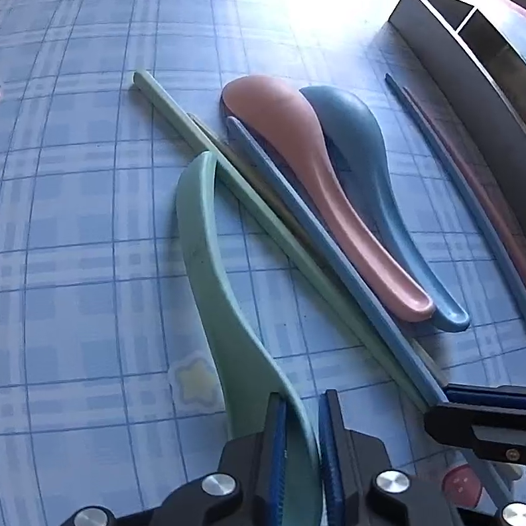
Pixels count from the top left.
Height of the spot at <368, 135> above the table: 1.7 centimetres
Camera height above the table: 13.8 centimetres
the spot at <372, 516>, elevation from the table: 6.4 centimetres
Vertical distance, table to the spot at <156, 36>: 0.0 centimetres
